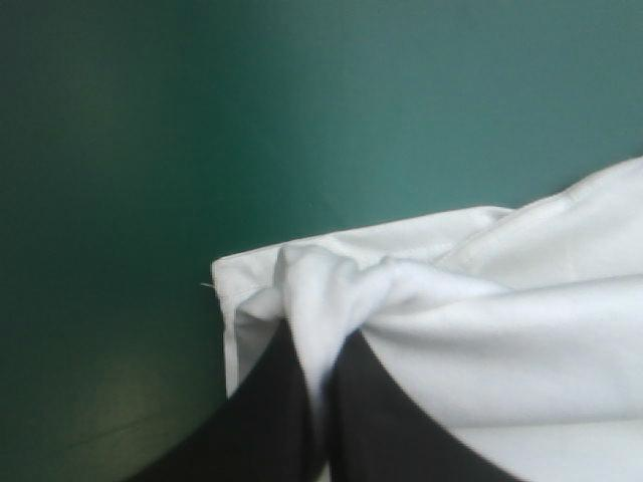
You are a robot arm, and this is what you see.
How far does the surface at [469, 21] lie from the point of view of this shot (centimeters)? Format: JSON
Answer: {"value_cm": 23}
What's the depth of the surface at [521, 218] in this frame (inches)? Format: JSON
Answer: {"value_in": 8}
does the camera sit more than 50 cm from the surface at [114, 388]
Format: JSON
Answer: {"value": false}
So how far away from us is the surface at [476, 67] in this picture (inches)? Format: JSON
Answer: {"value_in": 9}
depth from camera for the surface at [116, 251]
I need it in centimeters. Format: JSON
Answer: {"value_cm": 22}
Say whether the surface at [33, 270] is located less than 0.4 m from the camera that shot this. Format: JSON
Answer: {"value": true}
